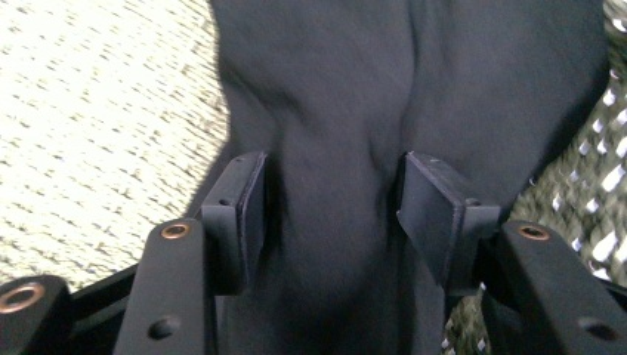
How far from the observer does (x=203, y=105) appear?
169 millimetres

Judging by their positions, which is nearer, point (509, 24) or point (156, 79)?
point (509, 24)

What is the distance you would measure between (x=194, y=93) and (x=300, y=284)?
111mm

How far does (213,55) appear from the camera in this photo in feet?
0.55

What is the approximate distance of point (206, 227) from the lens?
80mm

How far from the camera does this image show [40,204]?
181mm

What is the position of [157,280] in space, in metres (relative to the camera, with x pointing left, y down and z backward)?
(0.030, 0.020, -0.062)

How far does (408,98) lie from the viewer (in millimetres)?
138

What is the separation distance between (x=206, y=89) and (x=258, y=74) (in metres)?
0.04

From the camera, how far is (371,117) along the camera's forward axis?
0.451 feet

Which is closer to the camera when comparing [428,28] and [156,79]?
[428,28]

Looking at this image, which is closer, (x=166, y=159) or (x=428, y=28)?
(x=428, y=28)

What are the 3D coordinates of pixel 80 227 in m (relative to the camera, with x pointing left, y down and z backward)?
(0.132, 0.028, -0.180)

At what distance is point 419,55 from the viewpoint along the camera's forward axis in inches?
5.35

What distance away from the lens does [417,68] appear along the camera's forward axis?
0.449 ft

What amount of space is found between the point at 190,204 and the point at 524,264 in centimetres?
15.3

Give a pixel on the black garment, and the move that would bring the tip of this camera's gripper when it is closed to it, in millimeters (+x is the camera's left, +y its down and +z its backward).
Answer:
(413, 95), offset (-33, -37, -27)

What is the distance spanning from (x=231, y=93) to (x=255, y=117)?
0.02 metres
